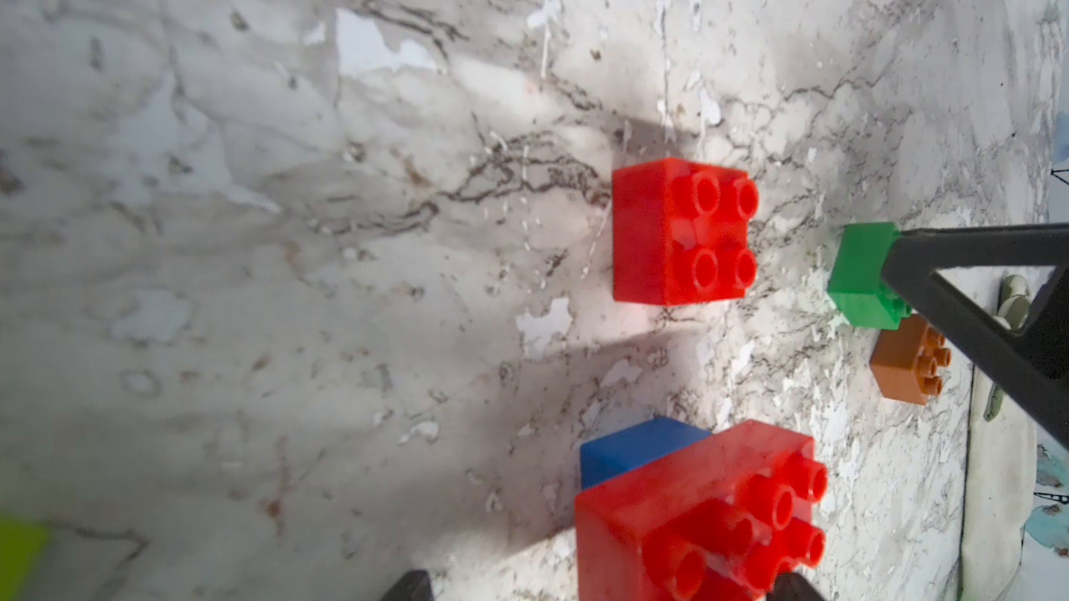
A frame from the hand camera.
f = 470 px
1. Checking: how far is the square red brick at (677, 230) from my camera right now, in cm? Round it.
That's 11 centimetres.
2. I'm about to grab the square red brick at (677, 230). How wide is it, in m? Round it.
Somewhere near 0.03 metres.
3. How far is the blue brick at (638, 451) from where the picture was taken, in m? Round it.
It's roughly 0.12 metres from the lens.
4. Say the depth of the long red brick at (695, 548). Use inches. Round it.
The depth is 3 inches.
